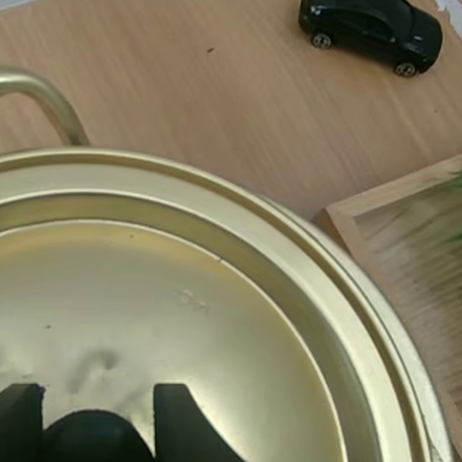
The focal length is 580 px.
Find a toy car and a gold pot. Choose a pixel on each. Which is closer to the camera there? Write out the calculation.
Toy car: at (353, 14), depth ≈ 25.4 cm
Gold pot: at (84, 272), depth ≈ 15.8 cm
Compare the depths: 15.8 < 25.4
Answer: gold pot
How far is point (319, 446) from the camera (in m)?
0.147
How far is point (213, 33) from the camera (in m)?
0.269
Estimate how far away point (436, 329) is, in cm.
22.7
